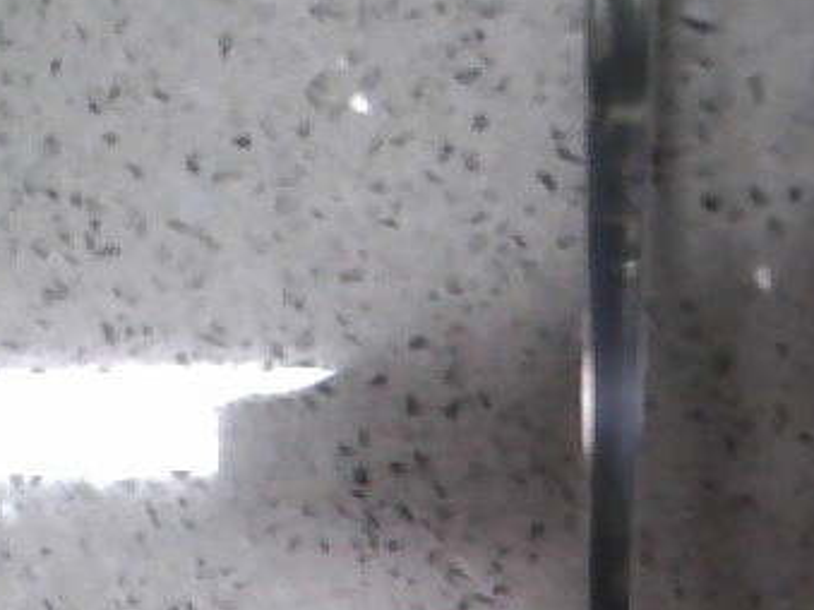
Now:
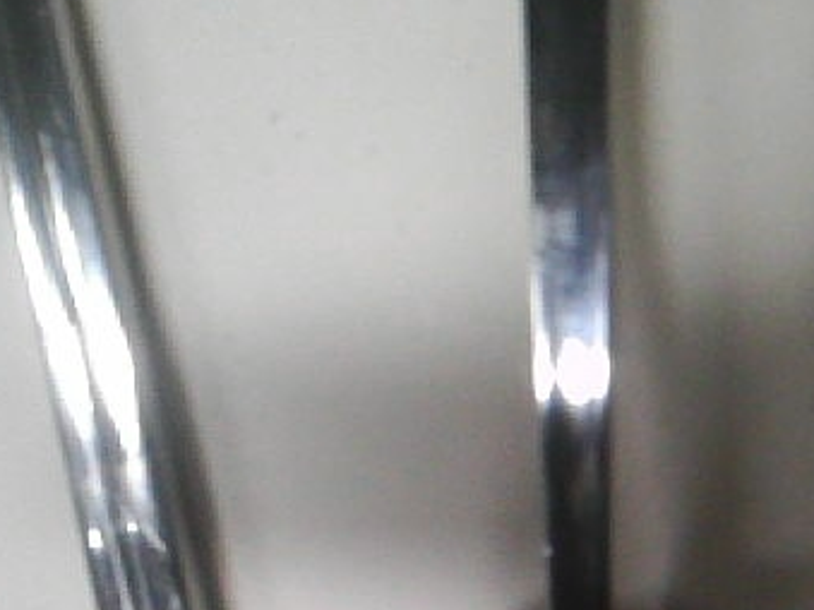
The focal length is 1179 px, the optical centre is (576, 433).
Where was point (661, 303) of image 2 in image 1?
moved
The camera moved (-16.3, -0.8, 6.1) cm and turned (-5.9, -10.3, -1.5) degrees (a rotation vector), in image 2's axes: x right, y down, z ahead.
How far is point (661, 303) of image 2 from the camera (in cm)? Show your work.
Same point in image 1: it moved, so can't triangulate
Depth ≈ 11.2 cm
